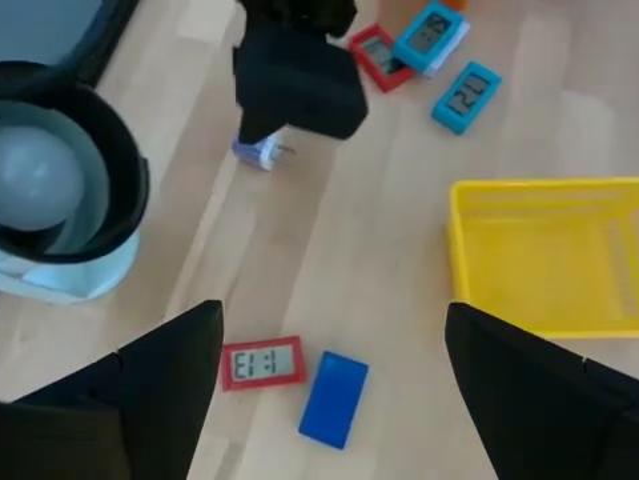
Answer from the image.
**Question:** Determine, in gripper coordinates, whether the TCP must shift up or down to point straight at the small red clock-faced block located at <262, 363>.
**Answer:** down

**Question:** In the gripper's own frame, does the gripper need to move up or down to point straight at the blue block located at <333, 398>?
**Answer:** down

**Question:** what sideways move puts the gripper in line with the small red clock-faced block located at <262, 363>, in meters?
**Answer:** 0.033 m to the left

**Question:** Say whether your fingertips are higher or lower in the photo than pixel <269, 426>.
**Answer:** higher

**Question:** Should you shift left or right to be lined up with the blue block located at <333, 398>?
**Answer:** right

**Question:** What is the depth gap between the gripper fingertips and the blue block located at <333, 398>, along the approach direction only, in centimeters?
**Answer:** 15.9 cm

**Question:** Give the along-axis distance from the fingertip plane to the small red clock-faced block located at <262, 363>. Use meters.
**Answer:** 0.178 m

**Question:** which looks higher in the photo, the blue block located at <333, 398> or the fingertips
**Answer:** the fingertips

